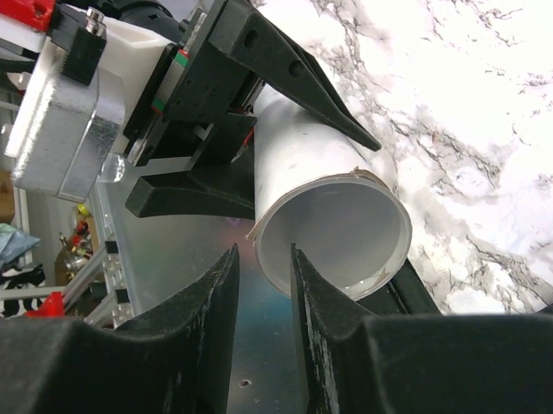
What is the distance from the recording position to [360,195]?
0.502 ft

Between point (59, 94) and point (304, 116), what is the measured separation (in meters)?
0.125

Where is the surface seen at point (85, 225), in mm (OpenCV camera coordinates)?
(-1108, 109, 2016)

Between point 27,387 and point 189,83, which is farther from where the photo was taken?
point 189,83

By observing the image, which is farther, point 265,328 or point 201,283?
point 265,328

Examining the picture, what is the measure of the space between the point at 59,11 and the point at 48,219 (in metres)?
2.569

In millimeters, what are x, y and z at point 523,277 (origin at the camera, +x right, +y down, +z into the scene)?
(216, 61, 300)

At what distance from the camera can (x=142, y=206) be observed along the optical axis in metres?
0.173

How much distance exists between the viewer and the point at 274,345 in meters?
0.464

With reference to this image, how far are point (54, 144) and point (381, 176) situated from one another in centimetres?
34.2

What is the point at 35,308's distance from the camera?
5.508 ft

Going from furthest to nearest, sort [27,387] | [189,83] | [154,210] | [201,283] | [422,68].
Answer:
[422,68]
[154,210]
[189,83]
[201,283]
[27,387]

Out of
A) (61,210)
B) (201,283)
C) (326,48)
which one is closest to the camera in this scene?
(201,283)

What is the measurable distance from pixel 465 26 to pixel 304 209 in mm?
318

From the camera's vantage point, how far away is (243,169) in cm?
24.9

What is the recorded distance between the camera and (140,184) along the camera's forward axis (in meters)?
0.171

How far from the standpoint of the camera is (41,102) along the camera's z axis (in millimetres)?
104

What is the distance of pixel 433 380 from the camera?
0.098 feet

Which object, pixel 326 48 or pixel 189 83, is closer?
pixel 189 83

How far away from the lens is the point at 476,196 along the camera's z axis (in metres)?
0.330

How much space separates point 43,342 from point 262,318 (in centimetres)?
47.2

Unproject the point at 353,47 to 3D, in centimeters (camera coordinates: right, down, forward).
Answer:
(9.7, -20.0, 43.5)

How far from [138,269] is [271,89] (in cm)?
58.2
